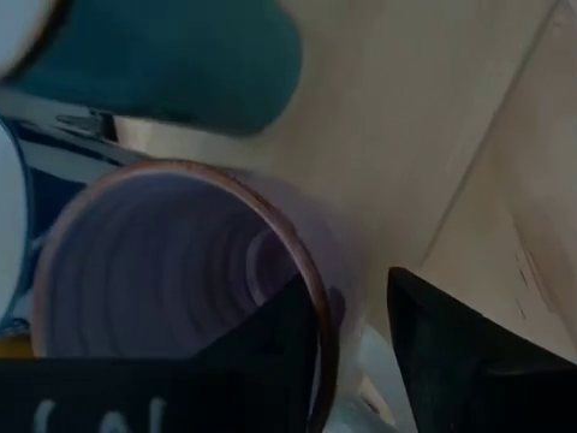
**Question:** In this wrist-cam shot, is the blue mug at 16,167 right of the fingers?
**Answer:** no

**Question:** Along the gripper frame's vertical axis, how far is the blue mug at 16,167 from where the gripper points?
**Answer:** up by 2.8 cm

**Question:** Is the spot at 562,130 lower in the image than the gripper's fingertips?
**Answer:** no

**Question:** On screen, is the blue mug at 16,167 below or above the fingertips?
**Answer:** above

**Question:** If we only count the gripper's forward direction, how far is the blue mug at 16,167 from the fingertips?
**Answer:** approximately 2.8 cm

